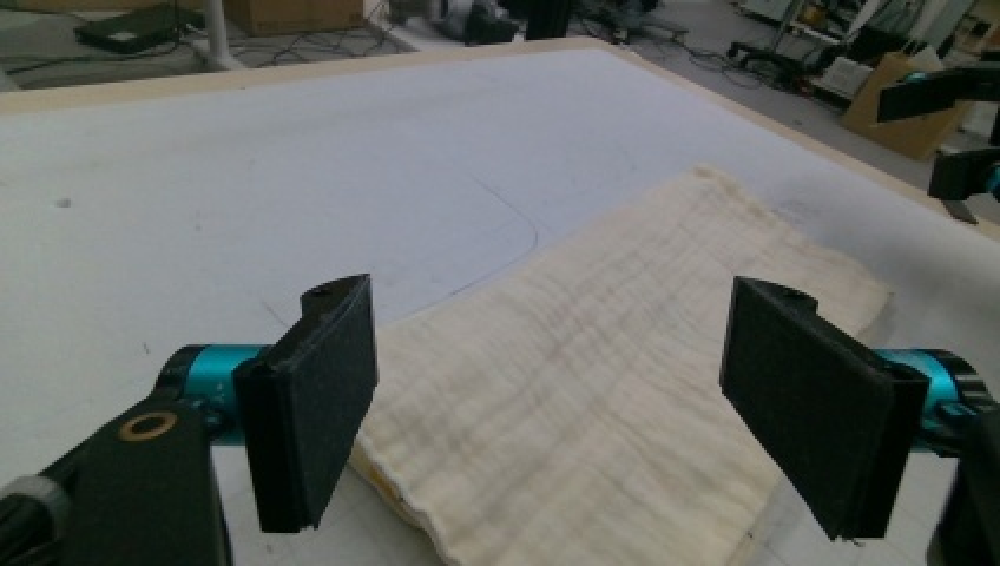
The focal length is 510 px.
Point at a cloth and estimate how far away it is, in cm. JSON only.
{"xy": [557, 442], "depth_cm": 18.1}
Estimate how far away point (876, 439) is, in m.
0.062
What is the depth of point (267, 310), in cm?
20.2
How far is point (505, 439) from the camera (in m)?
0.169
